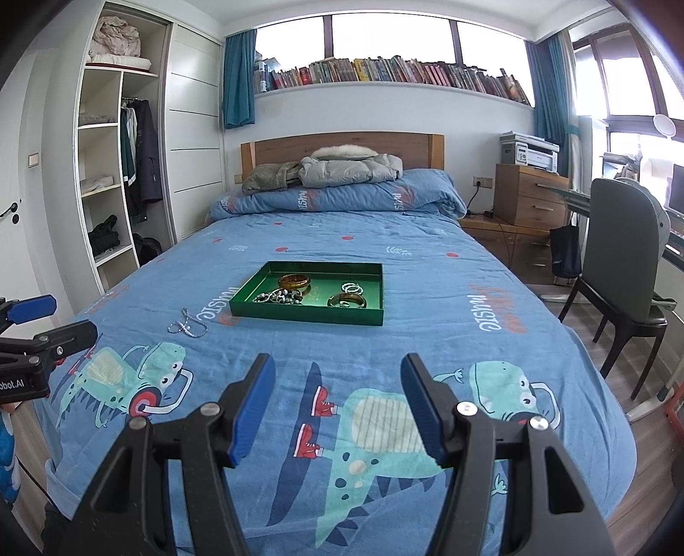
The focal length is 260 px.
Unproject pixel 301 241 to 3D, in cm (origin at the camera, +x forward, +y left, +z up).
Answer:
(94.4, 13.6, 17.0)

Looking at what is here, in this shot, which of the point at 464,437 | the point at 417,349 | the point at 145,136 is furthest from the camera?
the point at 145,136

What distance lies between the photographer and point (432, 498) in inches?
7.38

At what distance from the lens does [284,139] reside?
1743 mm

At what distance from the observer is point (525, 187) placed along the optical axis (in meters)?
1.318

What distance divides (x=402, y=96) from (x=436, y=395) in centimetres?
208.4

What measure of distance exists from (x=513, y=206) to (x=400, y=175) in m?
0.828

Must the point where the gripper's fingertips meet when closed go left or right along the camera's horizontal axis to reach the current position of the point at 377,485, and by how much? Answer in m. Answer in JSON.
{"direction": "right", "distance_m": 0.039}

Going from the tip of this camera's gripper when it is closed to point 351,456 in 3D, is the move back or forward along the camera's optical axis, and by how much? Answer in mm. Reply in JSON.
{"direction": "forward", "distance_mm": 117}

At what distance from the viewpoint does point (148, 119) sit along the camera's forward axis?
1.053 m

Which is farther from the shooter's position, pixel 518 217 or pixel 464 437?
pixel 518 217

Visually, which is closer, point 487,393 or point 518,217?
point 487,393

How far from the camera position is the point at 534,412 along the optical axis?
0.246 meters

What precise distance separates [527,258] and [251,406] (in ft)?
6.541

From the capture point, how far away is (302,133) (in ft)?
5.711

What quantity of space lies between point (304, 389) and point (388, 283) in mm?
357

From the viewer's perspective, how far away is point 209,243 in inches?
40.01

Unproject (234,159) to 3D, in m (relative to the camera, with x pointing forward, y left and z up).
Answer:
(1.893, 0.875, 1.076)

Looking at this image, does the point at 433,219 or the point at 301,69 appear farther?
the point at 301,69

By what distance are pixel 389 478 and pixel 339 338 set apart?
24.3 cm

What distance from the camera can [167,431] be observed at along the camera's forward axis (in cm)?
6.3

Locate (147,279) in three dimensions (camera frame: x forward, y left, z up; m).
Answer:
(0.708, 0.640, 0.027)

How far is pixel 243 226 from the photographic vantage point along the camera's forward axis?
126.2 cm

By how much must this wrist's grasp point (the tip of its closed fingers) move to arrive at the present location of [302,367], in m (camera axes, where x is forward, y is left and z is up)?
(0.240, 0.054, -0.080)

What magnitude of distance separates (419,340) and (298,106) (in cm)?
197.8

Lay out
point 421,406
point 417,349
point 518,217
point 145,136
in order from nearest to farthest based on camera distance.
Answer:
point 421,406
point 417,349
point 145,136
point 518,217

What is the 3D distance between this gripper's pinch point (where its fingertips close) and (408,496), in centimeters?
18.9
